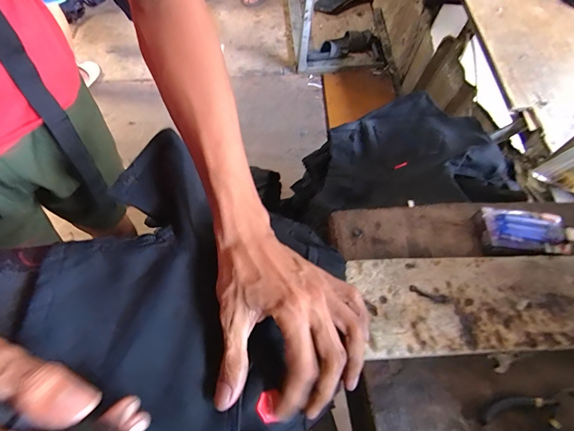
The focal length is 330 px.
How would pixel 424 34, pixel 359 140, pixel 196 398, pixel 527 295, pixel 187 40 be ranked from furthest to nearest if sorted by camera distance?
pixel 424 34, pixel 359 140, pixel 527 295, pixel 187 40, pixel 196 398

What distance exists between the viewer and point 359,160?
28.12 inches

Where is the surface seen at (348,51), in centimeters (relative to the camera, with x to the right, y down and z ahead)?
(34.8, -93.0, 184.6)

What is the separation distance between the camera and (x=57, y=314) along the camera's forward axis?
268mm

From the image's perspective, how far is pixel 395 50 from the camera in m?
1.751

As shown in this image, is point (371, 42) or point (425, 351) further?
point (371, 42)

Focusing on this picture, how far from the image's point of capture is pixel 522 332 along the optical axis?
0.322 meters

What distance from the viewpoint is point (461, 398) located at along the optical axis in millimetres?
305

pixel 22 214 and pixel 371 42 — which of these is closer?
pixel 22 214

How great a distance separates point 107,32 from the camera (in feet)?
6.594

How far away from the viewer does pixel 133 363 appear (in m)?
0.263

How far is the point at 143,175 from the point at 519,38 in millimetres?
1356

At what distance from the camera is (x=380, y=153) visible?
0.716 metres

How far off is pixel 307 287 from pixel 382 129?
0.585 metres

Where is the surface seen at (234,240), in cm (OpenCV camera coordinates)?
(-4.6, 2.2, 28.4)

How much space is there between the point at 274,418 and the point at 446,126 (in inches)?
27.79

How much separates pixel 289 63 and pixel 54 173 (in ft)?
5.295

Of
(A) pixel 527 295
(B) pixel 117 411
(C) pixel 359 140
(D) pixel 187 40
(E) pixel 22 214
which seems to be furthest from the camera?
(C) pixel 359 140

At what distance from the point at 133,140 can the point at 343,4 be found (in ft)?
5.549

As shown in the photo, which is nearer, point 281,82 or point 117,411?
point 117,411

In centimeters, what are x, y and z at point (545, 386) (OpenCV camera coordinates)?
(24.3, 16.1, 31.6)

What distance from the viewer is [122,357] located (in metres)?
0.263

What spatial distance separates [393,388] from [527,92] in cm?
107.4
